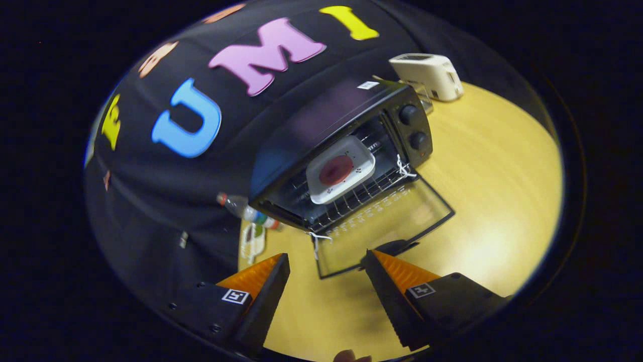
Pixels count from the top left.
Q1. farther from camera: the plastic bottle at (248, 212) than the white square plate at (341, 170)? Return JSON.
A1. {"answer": true}

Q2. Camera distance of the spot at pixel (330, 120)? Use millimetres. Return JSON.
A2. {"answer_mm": 217}

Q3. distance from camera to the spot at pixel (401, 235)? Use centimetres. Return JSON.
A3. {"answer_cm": 26.0}

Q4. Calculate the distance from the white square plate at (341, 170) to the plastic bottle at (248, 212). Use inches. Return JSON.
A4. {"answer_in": 10.1}

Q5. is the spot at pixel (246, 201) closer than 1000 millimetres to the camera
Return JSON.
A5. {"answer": true}

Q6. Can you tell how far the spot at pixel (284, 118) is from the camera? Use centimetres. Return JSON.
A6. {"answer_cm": 53.1}

